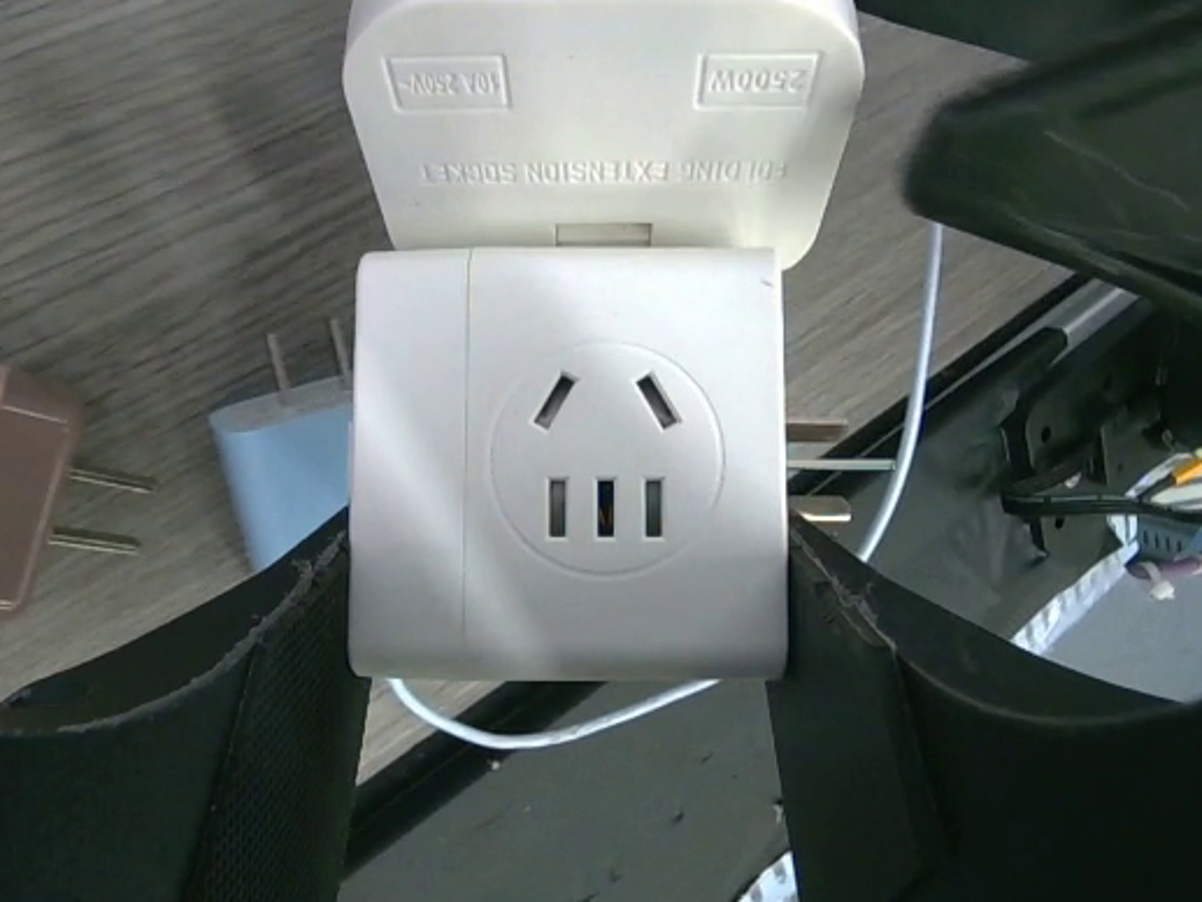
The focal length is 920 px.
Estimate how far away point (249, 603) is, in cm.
10.0
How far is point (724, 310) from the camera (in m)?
0.123
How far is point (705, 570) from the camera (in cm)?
11.8
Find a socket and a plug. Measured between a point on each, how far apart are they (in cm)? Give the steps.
Socket: pixel (575, 468), depth: about 11.9 cm
Plug: pixel (598, 73), depth: about 10.9 cm
Gap across the image: about 4.8 cm
Depth gap = 11.9 - 10.9 = 1.0 cm
Straight-line distance = sqrt(gap across the image^2 + depth gap^2) = sqrt(4.8^2 + 1.0^2) = 4.9 cm
